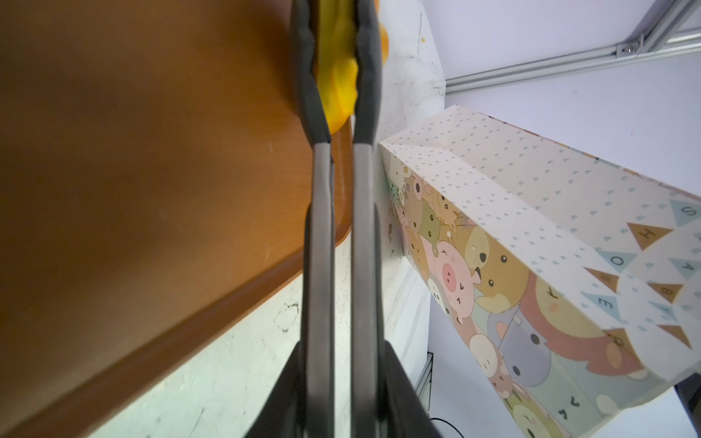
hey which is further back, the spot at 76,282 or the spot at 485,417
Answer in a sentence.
My answer is the spot at 485,417.
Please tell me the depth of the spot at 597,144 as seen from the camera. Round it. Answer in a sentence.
I'd say 57 centimetres.
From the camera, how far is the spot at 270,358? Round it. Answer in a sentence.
The spot at 270,358 sits about 17 centimetres away.
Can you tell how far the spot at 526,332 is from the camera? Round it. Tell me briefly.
16 centimetres from the camera.
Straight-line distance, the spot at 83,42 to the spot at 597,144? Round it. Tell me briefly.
About 84 centimetres, straight-line.
